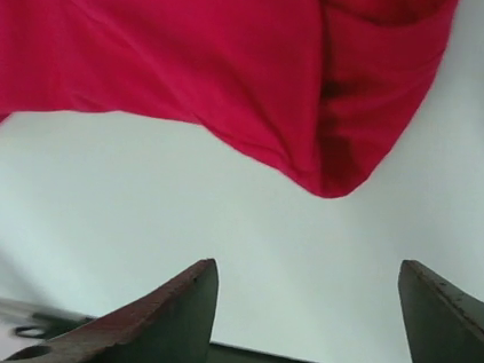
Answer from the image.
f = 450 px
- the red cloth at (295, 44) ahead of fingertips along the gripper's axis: 97 mm
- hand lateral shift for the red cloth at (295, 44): 3 mm to the left
